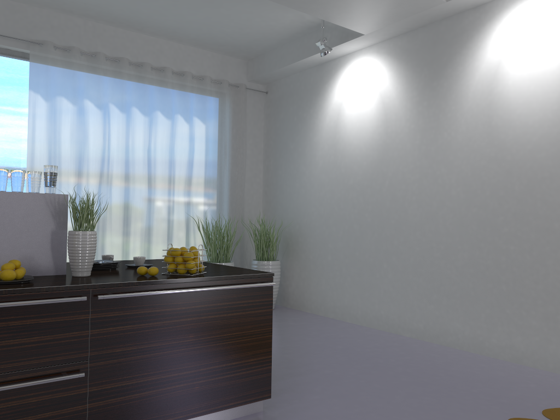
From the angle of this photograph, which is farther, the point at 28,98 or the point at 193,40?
the point at 193,40

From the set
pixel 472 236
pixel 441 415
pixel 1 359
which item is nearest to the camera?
pixel 1 359

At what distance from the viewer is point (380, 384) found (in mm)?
3520

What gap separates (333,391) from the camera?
3355mm

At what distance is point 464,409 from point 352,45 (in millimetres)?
4020

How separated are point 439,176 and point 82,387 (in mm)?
3717

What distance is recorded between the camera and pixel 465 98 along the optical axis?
458 centimetres

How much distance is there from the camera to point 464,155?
4573 mm

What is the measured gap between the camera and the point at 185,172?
632cm

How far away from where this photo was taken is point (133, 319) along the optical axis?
2.44 meters

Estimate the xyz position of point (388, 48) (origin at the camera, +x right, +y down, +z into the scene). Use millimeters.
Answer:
(1197, -1782, 5347)

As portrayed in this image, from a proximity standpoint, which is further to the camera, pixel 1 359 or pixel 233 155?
pixel 233 155

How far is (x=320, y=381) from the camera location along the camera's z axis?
3556mm

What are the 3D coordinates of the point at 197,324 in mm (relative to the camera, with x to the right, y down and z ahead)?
(-454, 628, 2660)

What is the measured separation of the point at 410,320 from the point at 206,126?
11.8ft

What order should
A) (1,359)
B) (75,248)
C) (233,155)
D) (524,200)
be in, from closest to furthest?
1. (1,359)
2. (75,248)
3. (524,200)
4. (233,155)

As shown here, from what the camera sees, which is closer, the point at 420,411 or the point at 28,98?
the point at 420,411

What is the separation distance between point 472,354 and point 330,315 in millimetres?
1929

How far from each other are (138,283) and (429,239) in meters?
3.26

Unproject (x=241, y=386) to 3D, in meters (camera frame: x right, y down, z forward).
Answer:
(-0.22, 1.03, 2.83)

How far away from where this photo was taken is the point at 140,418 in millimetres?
2463

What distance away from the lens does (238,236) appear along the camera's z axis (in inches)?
268

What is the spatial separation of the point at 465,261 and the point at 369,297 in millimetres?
1275
